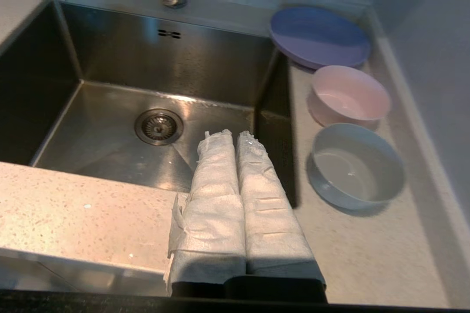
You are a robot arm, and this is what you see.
- breadth of the drain strainer at <159, 124>: 4.7 inches
- the bowl at <356, 168>–the drain strainer at <159, 124> distance: 18.8 inches
- range to the bowl at <356, 168>: 16.1 inches
